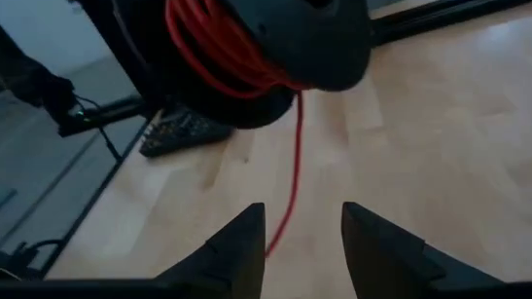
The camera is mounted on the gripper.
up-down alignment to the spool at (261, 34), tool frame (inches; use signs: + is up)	+2
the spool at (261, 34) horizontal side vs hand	left
